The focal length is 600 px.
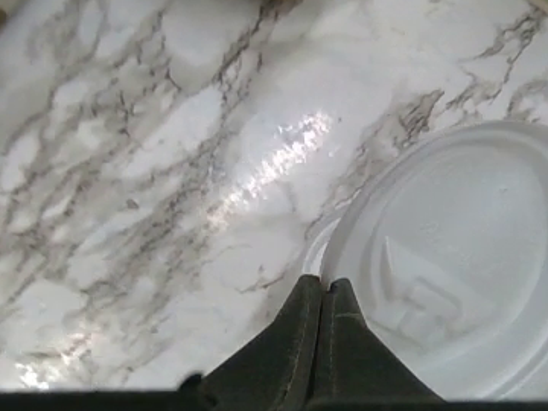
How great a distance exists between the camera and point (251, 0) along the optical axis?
380 millimetres

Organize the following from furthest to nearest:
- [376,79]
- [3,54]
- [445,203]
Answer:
[376,79] > [3,54] > [445,203]

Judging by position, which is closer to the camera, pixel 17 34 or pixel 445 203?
pixel 445 203

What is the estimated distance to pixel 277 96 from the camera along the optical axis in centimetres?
37.0

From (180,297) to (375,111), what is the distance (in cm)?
16.5

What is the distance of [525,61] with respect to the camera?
0.400 metres

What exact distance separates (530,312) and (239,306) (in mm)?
197

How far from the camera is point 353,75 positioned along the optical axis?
38.0cm

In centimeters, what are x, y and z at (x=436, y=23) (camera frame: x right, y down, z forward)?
(11.0, -12.4, 39.6)

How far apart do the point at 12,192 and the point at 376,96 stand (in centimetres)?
21.8

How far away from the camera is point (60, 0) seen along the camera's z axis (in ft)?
1.192

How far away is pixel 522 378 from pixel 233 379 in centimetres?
12.2

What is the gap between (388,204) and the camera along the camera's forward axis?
0.149 meters

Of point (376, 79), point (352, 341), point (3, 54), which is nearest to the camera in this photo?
point (352, 341)

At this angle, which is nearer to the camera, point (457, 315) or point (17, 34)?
point (457, 315)

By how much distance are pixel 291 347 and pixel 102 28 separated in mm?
311

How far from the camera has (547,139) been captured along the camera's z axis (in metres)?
0.151

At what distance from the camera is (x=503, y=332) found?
17.3cm

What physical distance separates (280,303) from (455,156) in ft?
0.694

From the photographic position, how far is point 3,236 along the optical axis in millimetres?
334

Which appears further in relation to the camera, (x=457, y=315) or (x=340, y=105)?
(x=340, y=105)

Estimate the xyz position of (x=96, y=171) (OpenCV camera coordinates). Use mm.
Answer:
(-98, -19, 347)

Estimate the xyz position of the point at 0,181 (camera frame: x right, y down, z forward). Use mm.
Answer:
(-145, -12, 340)
